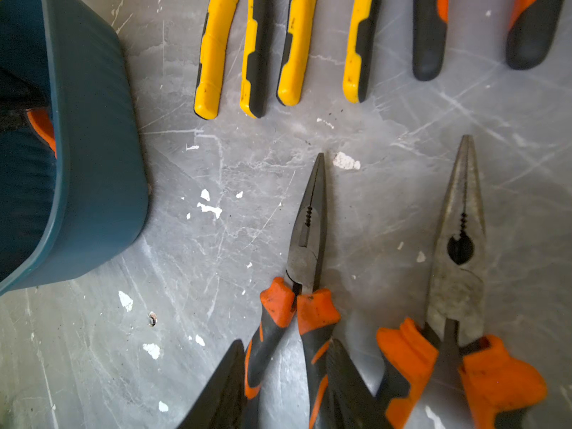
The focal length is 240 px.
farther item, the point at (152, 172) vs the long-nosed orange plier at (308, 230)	the point at (152, 172)
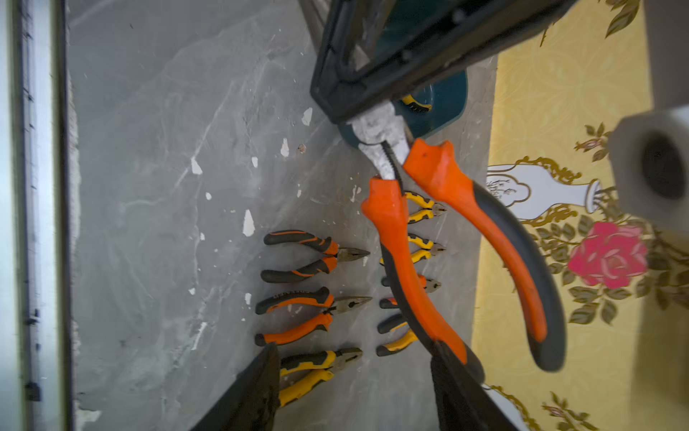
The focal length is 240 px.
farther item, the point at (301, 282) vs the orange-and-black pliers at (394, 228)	the point at (301, 282)
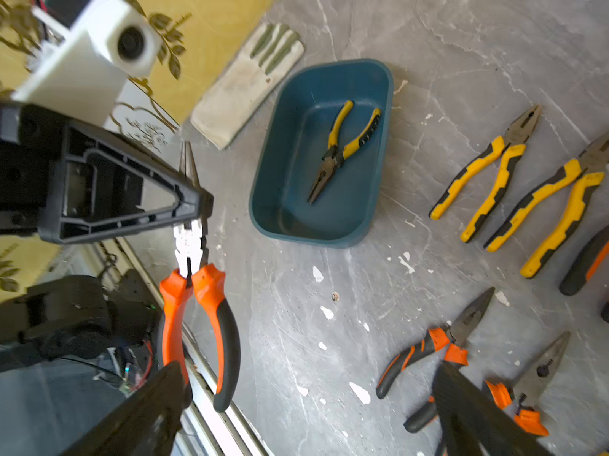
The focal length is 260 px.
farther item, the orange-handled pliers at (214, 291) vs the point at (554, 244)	the point at (554, 244)
